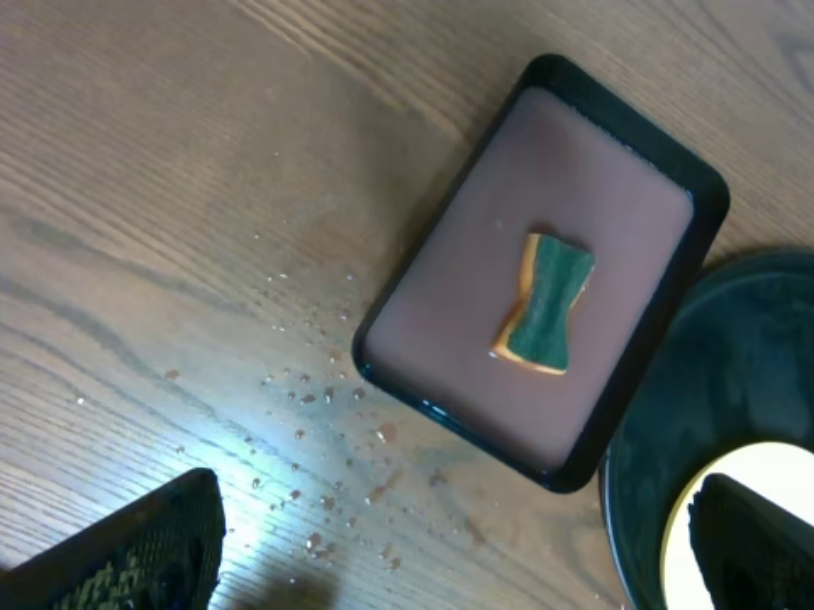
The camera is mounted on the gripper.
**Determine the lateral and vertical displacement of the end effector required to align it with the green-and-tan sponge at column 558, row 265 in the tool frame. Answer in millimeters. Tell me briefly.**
Move 73 mm to the right and 77 mm down.

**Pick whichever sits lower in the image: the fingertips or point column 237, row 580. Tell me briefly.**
Point column 237, row 580 is lower in the image.

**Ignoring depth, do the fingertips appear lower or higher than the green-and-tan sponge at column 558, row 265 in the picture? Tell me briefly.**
In the picture, the fingertips appear lower than the green-and-tan sponge at column 558, row 265.

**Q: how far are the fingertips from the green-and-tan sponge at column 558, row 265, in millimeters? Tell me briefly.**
Roughly 318 mm.

